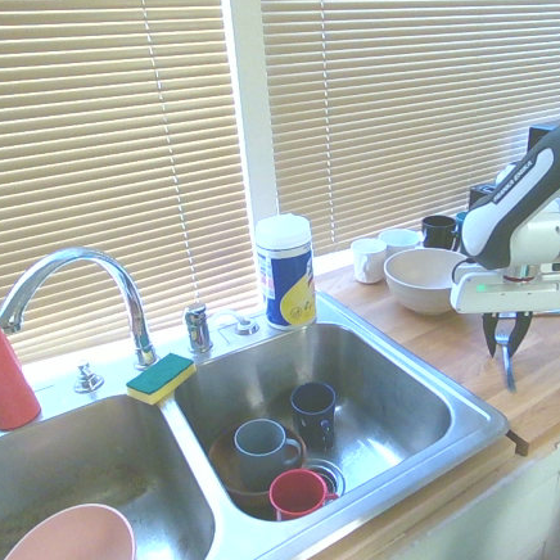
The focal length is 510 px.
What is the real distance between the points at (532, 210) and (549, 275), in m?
0.261
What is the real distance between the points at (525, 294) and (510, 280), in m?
0.047
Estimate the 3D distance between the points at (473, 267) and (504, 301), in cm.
7.8
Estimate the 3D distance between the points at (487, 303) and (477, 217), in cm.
21.9
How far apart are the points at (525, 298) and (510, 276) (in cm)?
6.8
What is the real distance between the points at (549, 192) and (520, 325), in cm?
37.0
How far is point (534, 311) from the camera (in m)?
0.858
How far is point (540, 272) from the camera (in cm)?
79.8
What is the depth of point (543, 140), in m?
0.564
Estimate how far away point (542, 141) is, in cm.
56.6
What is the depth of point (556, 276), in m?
0.815
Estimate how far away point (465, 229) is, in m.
0.704
